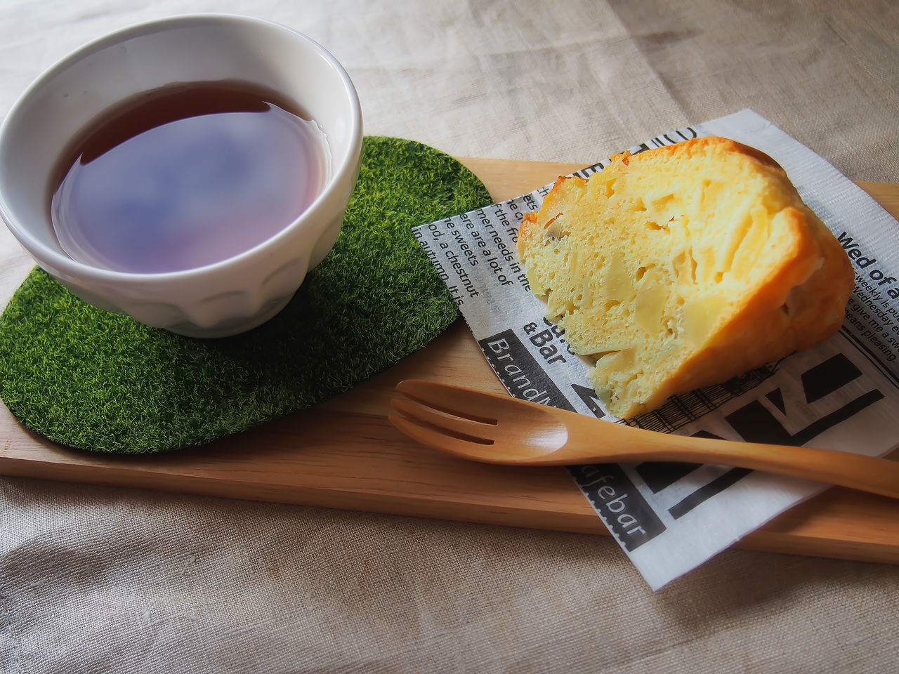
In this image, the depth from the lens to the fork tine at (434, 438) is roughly 27 cm.
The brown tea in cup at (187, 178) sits 28 cm from the camera.
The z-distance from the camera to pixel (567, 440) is 27 cm.
